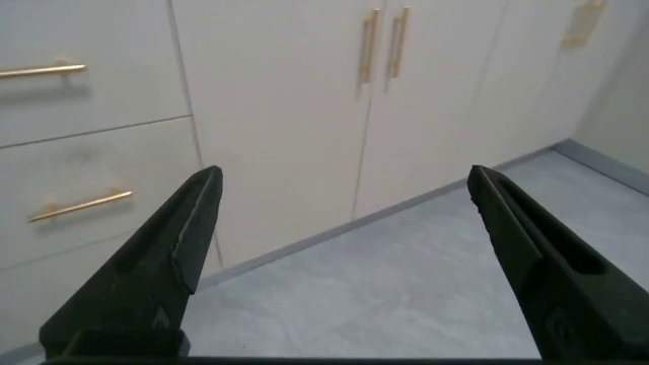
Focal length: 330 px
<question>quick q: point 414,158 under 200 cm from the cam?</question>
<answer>Yep</answer>
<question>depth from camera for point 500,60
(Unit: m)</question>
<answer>~0.990 m</answer>
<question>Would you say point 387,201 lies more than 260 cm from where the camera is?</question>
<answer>Nope</answer>
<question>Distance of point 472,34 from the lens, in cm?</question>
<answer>~85.0 cm</answer>
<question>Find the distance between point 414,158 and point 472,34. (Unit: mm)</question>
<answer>~392 mm</answer>
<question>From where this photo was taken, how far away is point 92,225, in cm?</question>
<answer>~61.9 cm</answer>
